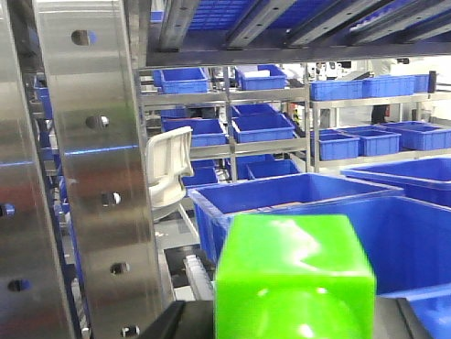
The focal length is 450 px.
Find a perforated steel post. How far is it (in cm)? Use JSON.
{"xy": [102, 175], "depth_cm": 28.7}
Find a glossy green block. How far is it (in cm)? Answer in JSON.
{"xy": [295, 321], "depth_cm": 7.9}
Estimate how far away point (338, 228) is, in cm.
10.6
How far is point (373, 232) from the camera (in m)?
0.771
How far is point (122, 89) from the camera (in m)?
0.281
